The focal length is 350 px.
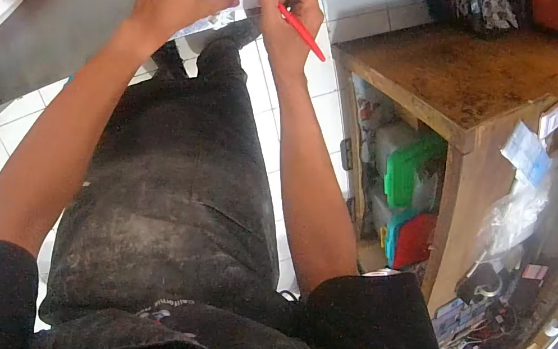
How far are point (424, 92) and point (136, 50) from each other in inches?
30.62

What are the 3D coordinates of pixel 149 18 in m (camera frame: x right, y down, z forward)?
(-0.135, -0.167, 0.324)

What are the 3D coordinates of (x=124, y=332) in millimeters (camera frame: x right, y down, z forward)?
(-99, 112, 202)

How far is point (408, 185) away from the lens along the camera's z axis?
1.280 metres

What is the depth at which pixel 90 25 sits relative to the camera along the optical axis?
378mm

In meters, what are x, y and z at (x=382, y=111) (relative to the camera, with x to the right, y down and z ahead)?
(0.433, -0.247, 1.367)

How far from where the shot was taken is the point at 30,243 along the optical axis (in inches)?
10.30

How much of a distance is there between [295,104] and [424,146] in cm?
93.9

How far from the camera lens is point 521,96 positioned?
2.529 feet

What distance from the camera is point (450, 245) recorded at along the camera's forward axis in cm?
93.6

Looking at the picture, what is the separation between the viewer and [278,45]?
385mm

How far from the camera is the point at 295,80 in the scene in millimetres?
412

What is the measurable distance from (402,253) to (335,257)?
123.7 centimetres

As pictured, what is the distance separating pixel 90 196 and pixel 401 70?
939mm

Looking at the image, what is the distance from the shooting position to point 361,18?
131.6 centimetres

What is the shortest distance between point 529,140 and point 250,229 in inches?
32.07

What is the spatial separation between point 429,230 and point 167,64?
49.58 inches

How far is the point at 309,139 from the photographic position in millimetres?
408
